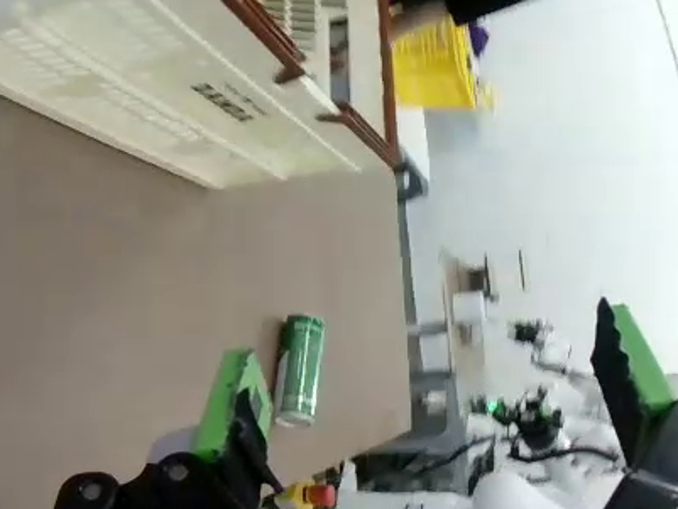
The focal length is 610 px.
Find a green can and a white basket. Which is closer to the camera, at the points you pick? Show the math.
Green can: pixel (303, 332), depth ~ 73.1 cm
White basket: pixel (75, 7), depth ~ 27.5 cm
Depths: 27.5 < 73.1
Answer: white basket
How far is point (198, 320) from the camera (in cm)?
57.4
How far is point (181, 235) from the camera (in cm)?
56.9
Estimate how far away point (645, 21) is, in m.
4.67
